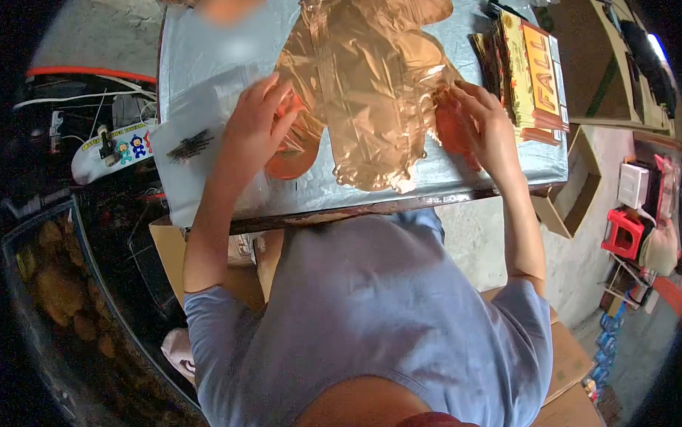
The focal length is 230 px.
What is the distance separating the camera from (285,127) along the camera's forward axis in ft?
0.91

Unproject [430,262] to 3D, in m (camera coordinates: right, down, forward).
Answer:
(0.102, 0.057, 0.245)

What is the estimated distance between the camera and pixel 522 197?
9.66 inches

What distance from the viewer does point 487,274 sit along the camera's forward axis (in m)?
1.20

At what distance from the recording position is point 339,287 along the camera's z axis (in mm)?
241

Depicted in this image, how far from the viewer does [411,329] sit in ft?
0.62

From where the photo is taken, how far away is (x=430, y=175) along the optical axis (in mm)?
354

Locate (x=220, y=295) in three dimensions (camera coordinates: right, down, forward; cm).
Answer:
(-17.1, 11.6, 27.6)

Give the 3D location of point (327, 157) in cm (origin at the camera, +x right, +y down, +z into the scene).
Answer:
(-2.1, -9.0, 36.1)

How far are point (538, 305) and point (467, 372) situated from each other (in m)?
0.17

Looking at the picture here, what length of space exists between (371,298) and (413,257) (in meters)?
0.07

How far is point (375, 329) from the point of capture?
196mm

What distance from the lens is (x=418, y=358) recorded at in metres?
0.16

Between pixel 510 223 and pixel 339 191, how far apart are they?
279 millimetres

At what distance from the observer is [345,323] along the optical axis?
0.21 metres

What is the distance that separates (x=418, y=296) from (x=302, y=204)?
246 mm

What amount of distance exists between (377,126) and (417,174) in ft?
0.33
